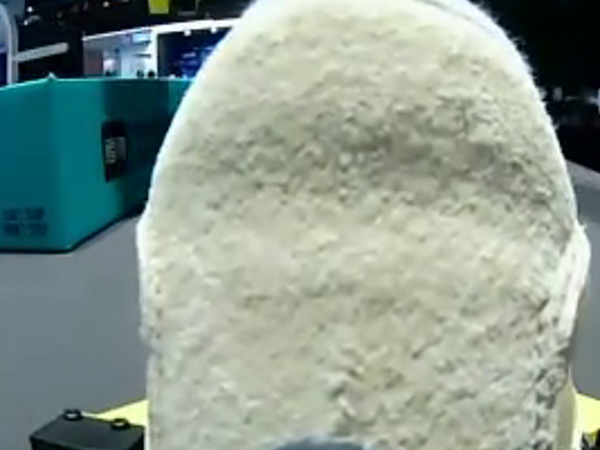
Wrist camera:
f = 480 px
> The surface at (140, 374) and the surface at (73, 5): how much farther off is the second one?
Close to 433.3 cm.
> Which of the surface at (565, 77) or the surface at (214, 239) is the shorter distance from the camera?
The surface at (214, 239) is nearer the lens.
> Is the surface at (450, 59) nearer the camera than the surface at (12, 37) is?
Yes
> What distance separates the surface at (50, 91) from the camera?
Roughly 33.3 cm.
